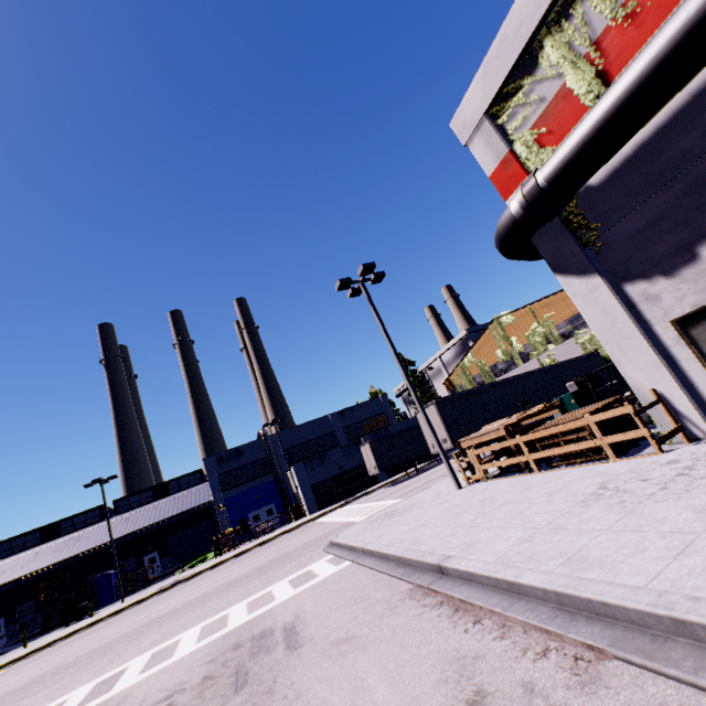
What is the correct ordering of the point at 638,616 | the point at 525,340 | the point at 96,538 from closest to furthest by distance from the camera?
the point at 638,616 → the point at 525,340 → the point at 96,538

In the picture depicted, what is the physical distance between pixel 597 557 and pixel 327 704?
3937 mm

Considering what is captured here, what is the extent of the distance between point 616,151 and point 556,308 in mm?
23925

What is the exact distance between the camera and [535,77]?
29.6 feet

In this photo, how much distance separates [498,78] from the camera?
9711 millimetres

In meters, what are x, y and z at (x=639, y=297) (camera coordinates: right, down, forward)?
(6.72, -1.31, 8.28)

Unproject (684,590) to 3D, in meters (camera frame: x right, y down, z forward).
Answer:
(3.15, 2.26, 3.35)

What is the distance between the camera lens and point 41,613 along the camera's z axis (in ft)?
122

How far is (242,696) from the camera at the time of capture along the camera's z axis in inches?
221

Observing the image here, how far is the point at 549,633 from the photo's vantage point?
3.97 meters

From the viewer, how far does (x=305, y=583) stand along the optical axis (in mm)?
10875

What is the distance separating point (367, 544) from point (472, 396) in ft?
42.4

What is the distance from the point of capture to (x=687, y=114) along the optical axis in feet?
22.3

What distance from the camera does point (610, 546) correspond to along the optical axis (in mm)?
4711

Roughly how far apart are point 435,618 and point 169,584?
29.3m

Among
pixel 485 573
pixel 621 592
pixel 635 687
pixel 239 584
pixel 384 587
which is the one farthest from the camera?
pixel 239 584

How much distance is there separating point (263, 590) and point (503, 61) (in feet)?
58.6

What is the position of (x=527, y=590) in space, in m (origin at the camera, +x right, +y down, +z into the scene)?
(2.33, 3.17, 4.71)

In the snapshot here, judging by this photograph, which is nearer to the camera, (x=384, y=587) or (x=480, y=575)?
(x=480, y=575)

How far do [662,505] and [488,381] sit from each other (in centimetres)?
3361

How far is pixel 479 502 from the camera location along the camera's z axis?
33.4 ft
